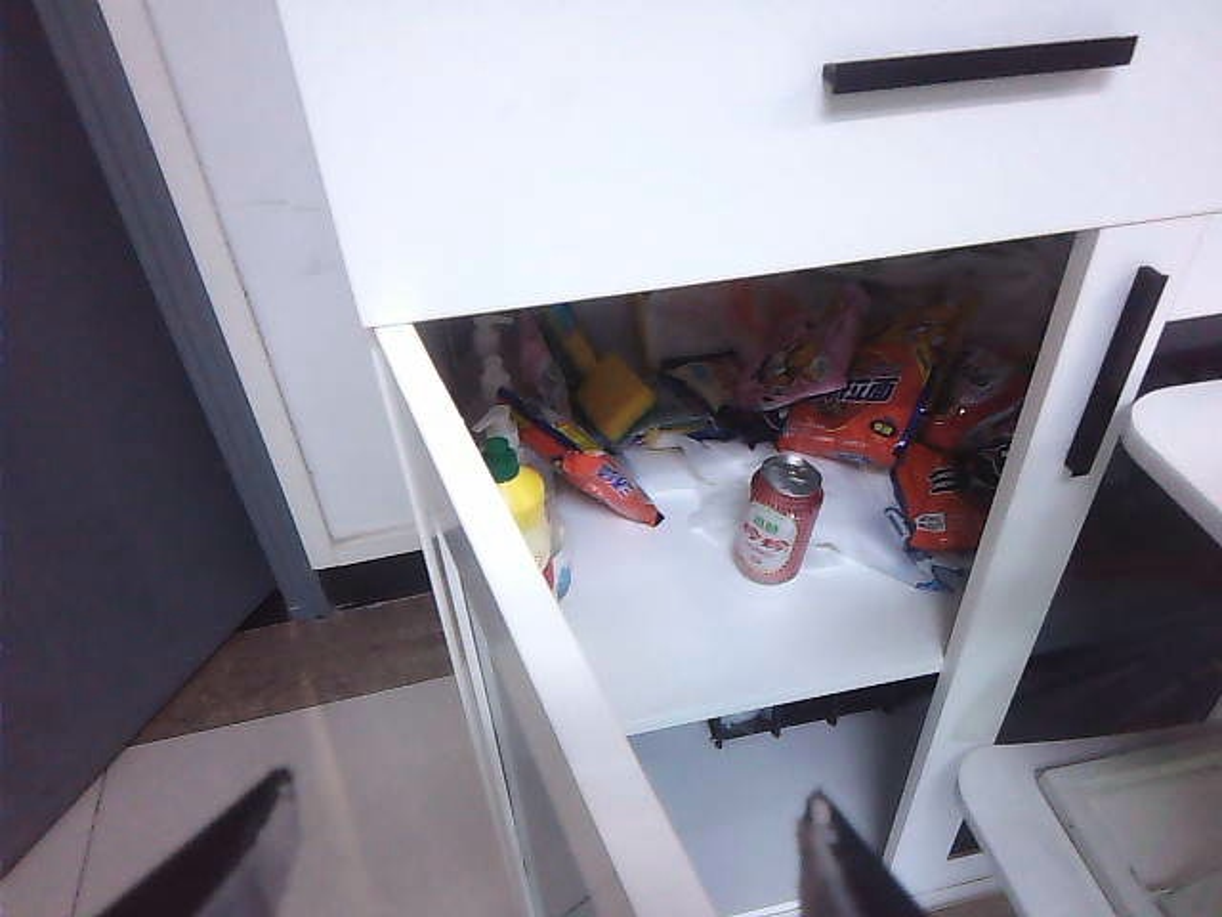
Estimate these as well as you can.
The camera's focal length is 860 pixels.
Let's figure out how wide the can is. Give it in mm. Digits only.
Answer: 58
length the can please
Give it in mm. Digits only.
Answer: 124
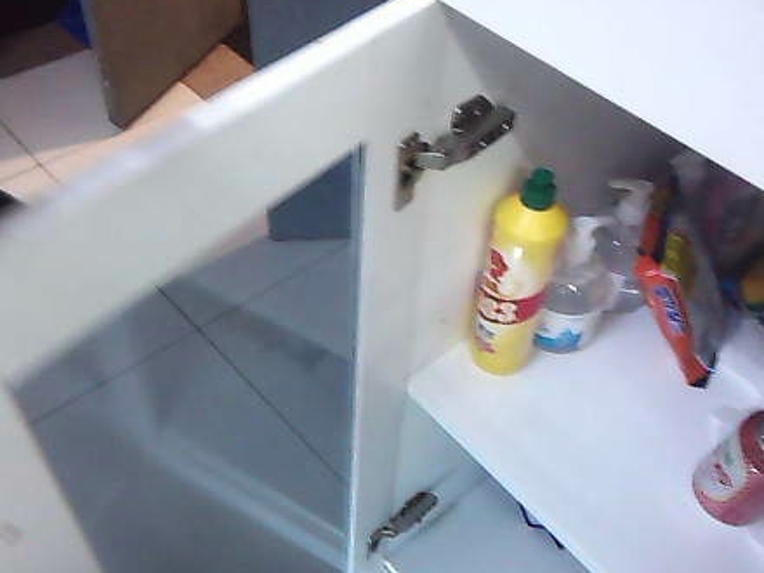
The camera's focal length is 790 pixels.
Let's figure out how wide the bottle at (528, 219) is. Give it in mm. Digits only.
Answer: 54
